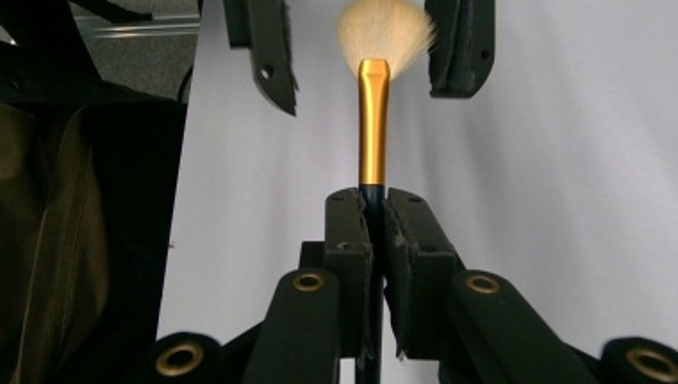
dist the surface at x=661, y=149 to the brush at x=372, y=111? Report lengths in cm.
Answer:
21.8 centimetres.
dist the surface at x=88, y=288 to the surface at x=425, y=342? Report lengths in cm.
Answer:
30.2 centimetres.
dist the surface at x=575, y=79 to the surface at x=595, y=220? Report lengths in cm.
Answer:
9.6 centimetres.
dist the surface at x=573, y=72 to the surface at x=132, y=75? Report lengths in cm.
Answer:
119.8 centimetres.
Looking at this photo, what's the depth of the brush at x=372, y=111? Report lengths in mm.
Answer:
88 millimetres.
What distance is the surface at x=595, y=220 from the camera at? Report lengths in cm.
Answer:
20.2 centimetres.
